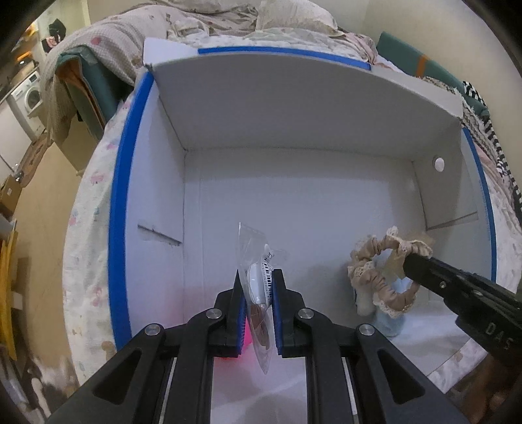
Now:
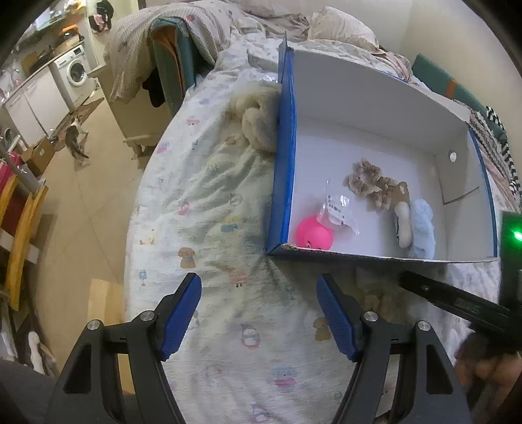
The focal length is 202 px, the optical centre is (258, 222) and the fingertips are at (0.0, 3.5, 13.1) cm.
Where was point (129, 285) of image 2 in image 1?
[77, 374]
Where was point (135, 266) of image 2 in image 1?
[74, 358]
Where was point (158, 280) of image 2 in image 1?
[92, 372]
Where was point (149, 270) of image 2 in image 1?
[84, 362]
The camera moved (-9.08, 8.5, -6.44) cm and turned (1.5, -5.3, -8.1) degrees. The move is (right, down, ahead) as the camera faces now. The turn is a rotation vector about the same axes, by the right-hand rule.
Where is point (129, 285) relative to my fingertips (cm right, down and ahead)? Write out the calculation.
In image 1: (77, 374)
Lens distortion: too large to triangulate
Estimated depth ≈ 19.0 cm
Right of the camera ≈ -15.0 cm
Down from the camera ≈ 7.4 cm
Offset = (right, down, depth) − fingertips = (-15.0, 7.4, 19.0) − (0.0, 3.5, 13.1) = (-15.0, 3.9, 5.9) cm
Between the fingers? no
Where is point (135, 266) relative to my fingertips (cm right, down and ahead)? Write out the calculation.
In image 1: (74, 358)
Lens distortion: too large to triangulate
Estimated depth ≈ 20.2 cm
Right of the camera ≈ -14.5 cm
Down from the camera ≈ 5.3 cm
Offset = (right, down, depth) − fingertips = (-14.5, 5.3, 20.2) − (0.0, 3.5, 13.1) = (-14.5, 1.8, 7.1) cm
Between the fingers? no
